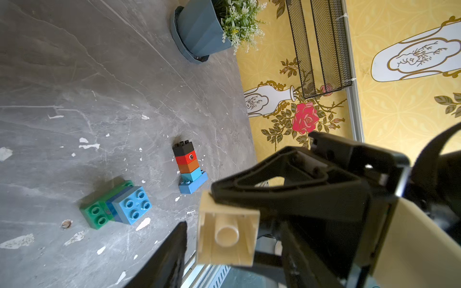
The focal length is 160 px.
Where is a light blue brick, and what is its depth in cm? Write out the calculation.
Position in the image: (191, 176)
Opposite edges: (182, 179), (201, 172)
Apparent size = √((201 − 182)² + (179 − 172)²) = 20 px
Real size ≈ 4.3 cm
Depth = focal length × real size ÷ apparent size = 160 × 4.3 ÷ 20 = 34.4 cm
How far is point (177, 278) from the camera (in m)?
0.081
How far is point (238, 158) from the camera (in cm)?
60.6
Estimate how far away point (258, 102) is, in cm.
77.5
